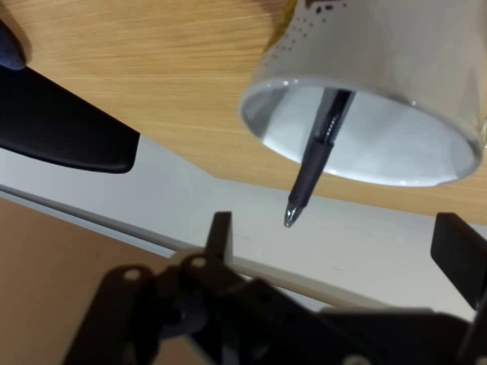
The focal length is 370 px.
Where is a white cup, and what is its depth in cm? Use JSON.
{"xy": [420, 55], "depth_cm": 11.4}
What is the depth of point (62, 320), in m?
0.950
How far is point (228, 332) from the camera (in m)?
0.096
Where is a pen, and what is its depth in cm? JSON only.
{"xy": [311, 165], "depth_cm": 17.8}
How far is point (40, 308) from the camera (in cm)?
100.4
